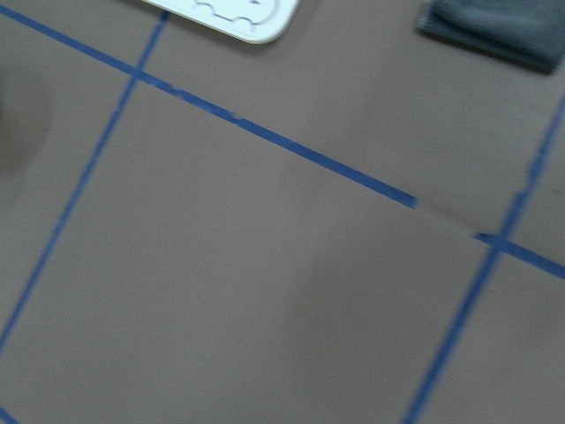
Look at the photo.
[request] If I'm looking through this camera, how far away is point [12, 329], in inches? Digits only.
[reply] 17.5
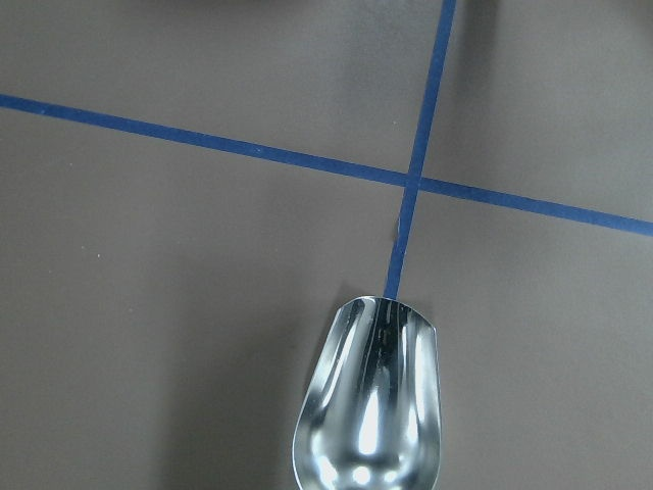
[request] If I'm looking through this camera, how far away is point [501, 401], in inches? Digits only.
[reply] 13.5
